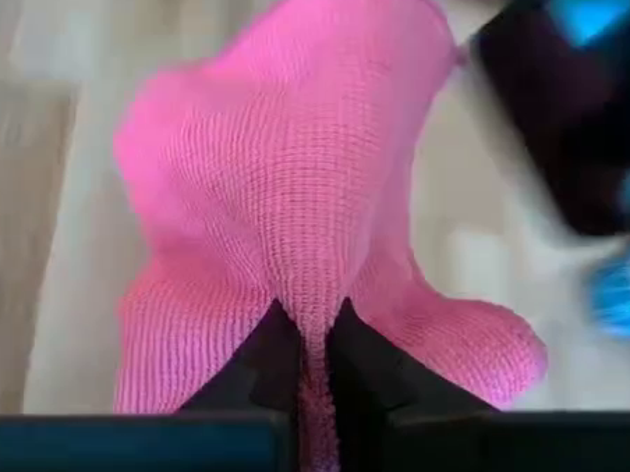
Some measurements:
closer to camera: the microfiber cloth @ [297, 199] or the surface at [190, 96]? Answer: microfiber cloth @ [297, 199]
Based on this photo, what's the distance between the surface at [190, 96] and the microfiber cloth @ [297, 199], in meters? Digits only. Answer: 0.052
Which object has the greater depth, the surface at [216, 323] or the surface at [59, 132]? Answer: surface at [59, 132]
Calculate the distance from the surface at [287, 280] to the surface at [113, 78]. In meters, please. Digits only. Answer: 0.177
